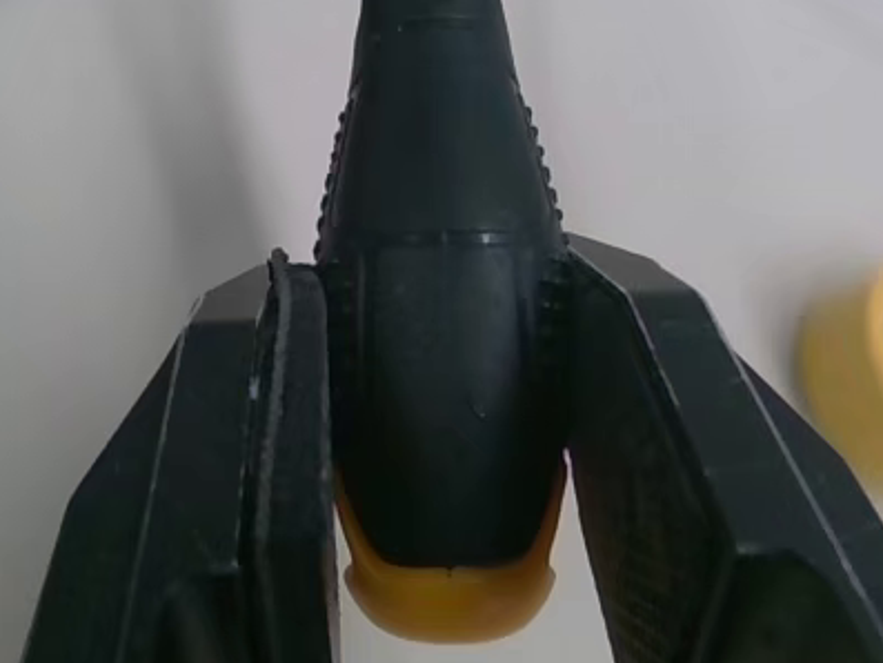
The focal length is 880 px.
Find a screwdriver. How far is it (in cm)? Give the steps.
Pixel: (441, 252)
Endpoints: (332, 162), (539, 153)
Span in the image = sqrt((539 - 332)^2 + (162 - 153)^2) = 207 px
Actual span ≈ 2.1 cm
Distance from the camera = focal length * actual span / span in the image = 880 * 2.1 / 207 = 8.9 cm
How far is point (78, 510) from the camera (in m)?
0.060
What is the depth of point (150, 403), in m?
0.065
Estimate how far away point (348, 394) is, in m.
0.082
